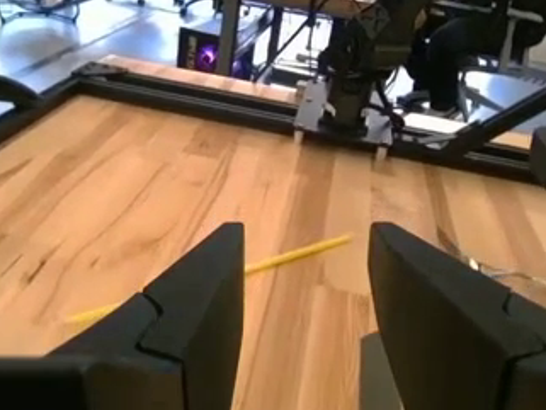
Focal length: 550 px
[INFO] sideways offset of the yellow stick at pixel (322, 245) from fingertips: right 4.6 cm
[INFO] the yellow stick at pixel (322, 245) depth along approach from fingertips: 35.6 cm
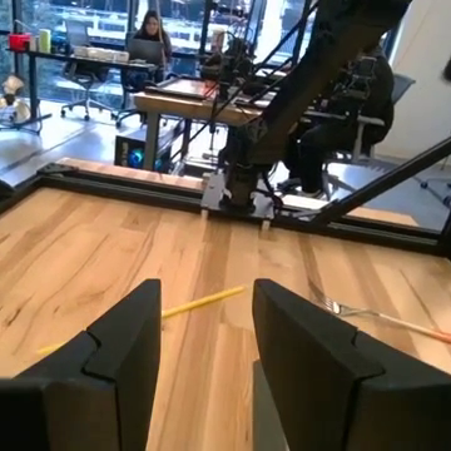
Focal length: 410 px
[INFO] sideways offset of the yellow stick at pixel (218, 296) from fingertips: right 4.5 cm
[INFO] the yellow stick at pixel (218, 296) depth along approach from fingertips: 35.1 cm
